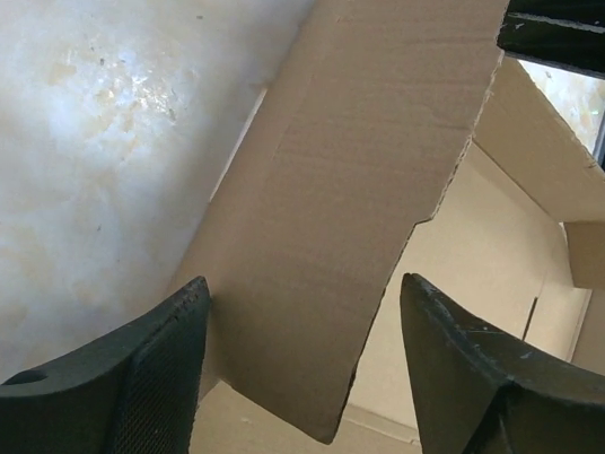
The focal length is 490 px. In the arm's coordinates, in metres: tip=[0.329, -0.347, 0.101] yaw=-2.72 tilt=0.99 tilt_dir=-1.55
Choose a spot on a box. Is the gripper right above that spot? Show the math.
Box: at (354, 147)
Going straight down, the gripper lands at: (308, 286)
Offset right in the picture ≈ 0.008 m
Offset up in the picture ≈ 0.042 m
Picture right, in the arm's axes = (cos(yaw), sin(yaw)) = (cos(-2.72), sin(-2.72)) = (-0.912, -0.409)
Picture up, in the arm's axes = (-sin(yaw), cos(yaw)) = (0.409, -0.912)
Move = offset right × picture right + offset up × picture up = 0.008 × (-0.912, -0.409) + 0.042 × (0.409, -0.912) = (0.010, -0.042) m
Goal = tip + move = (0.329, -0.347) + (0.010, -0.042) = (0.339, -0.389) m
Distance to move = √(0.010² + (-0.042)²) = 0.043 m
Lined up (within 0.02 m)? 0.043 ≥ 0.02, so no
